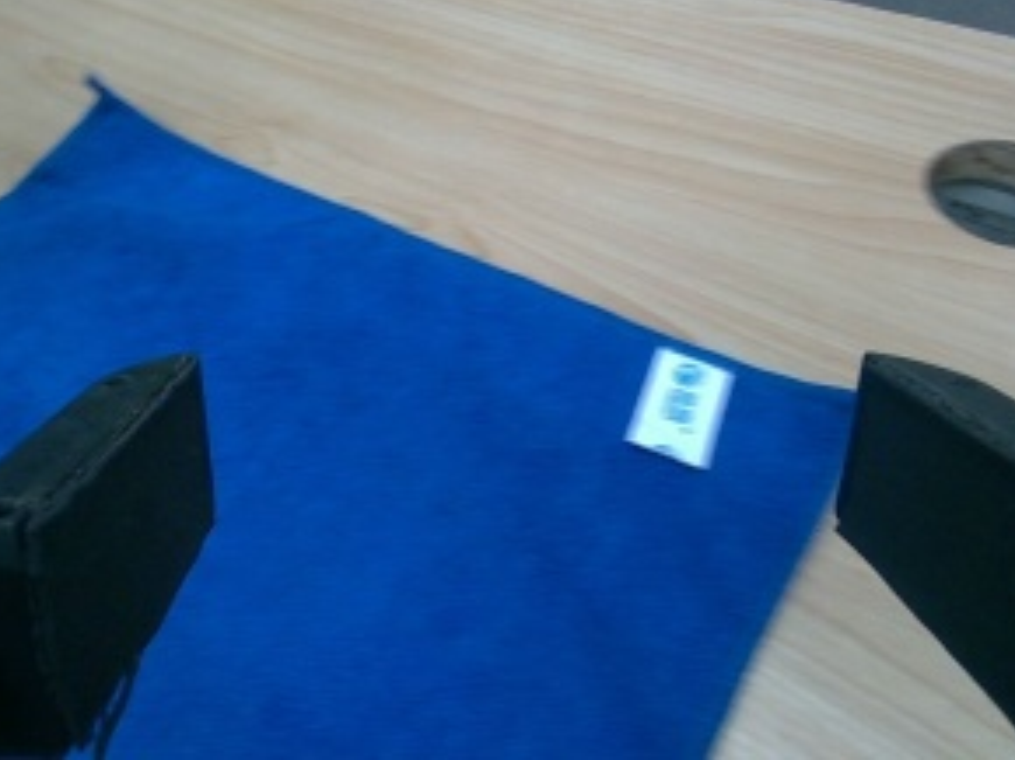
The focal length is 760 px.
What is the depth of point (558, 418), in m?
0.21
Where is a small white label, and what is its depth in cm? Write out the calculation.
Location: (680, 404)
Opposite edges: (643, 394), (719, 420)
Span in pixels = sqrt((719 - 643)^2 + (420 - 394)^2) = 80 px
True span: about 2.1 cm
Distance from the camera = focal length * true span / span in pixels = 760 * 2.1 / 80 = 19.9 cm
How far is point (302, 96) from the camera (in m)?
0.32
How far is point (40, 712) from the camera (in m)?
0.06
